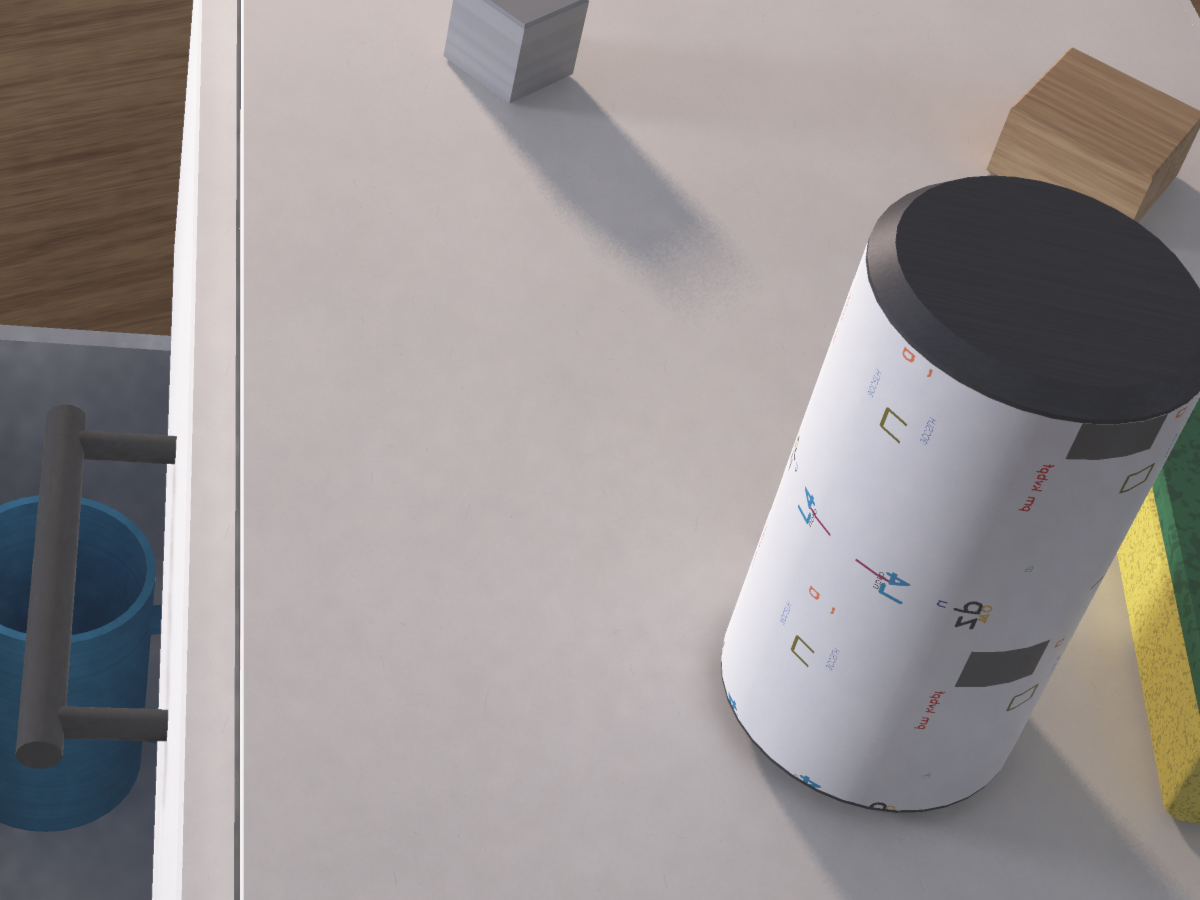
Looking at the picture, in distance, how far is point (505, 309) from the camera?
1.780 feet

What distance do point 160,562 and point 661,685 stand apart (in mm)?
441

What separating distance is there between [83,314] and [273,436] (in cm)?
81.6

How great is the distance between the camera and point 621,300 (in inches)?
21.80

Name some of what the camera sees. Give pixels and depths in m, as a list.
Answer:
- block (1097, 135): 0.610 m

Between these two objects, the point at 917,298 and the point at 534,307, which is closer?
the point at 917,298

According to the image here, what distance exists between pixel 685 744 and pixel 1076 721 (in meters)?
0.092

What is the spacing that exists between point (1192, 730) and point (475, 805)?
0.153 meters

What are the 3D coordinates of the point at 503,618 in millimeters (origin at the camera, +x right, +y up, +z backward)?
(-21, -37, -469)

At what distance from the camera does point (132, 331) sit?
1306 mm

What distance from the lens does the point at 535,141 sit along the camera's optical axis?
0.595 metres

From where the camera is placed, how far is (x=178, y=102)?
3.943ft

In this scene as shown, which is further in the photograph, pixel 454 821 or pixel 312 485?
pixel 312 485

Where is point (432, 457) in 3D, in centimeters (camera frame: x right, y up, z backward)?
(-3.9, -0.2, -50.0)

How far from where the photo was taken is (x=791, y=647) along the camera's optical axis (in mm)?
431

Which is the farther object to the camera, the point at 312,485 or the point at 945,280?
the point at 312,485

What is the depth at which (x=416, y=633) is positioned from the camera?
0.461m

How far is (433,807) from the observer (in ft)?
1.412
